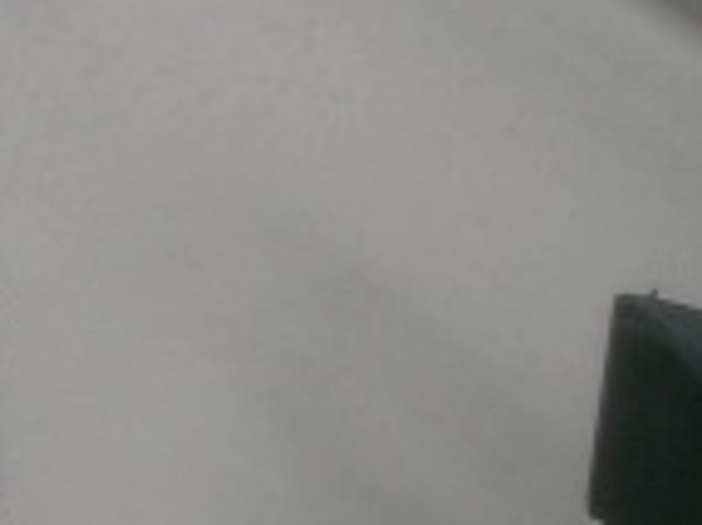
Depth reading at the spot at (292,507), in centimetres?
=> About 16.7 cm
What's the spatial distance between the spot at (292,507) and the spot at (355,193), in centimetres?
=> About 5.4 cm
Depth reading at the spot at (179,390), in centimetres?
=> About 17.5 cm
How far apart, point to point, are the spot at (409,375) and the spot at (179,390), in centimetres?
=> About 3.8 cm
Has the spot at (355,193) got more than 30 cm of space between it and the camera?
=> No
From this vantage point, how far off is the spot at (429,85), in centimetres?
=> About 19.2 cm
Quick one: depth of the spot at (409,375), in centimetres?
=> About 17.3 cm
